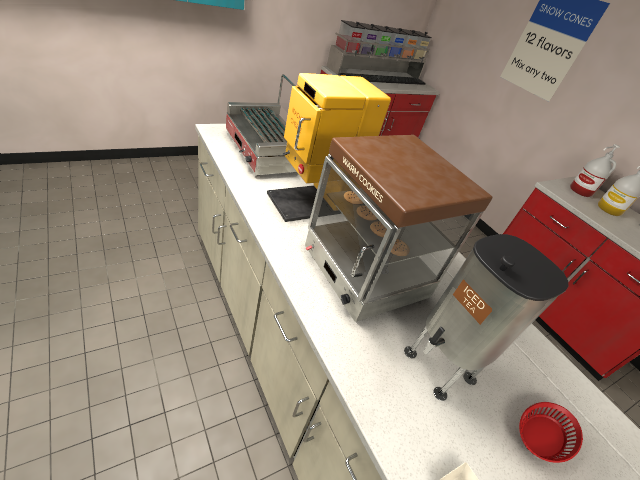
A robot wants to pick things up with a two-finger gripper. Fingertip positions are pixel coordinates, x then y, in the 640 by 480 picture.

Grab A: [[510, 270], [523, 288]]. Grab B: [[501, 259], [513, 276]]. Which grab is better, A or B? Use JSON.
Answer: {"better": "B", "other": "finger_hits_object"}

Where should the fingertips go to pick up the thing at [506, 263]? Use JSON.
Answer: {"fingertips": [[493, 261], [513, 273]]}

